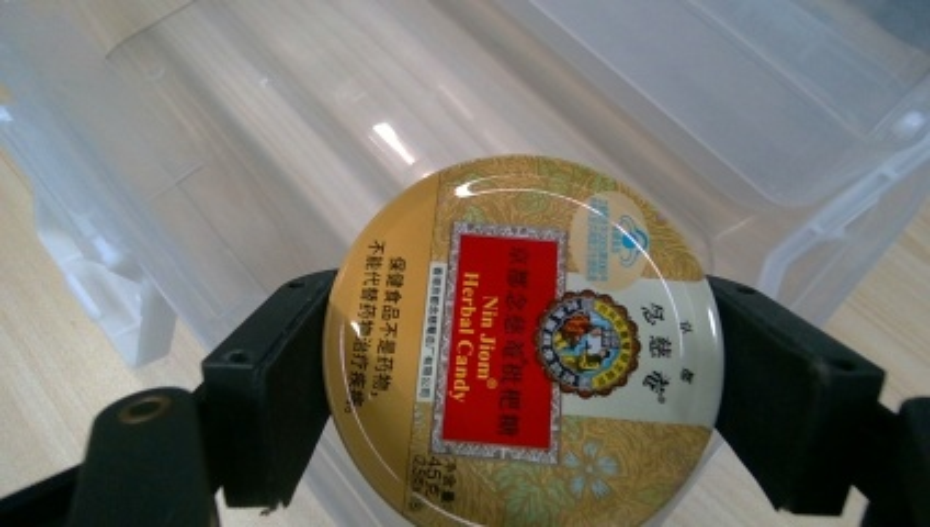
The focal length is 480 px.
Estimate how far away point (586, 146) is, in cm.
25.1
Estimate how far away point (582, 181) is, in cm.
7.6
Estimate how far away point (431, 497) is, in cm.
6.4
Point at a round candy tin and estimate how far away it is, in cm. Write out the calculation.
Pixel: (525, 365)
Edges: (325, 340), (718, 340)
Size in pixels = 718 - 325 = 393 px
Real size ≈ 5.8 cm
Distance = focal length × real size / size in pixels = 480 × 5.8 / 393 = 7.1 cm
